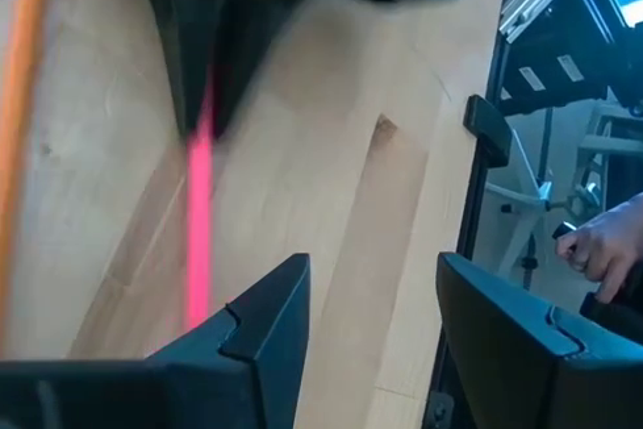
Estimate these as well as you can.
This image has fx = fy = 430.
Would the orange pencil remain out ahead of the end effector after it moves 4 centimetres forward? No.
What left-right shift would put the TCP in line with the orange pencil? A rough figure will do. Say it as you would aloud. Left: eleven centimetres.
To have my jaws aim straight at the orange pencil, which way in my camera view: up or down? Up.
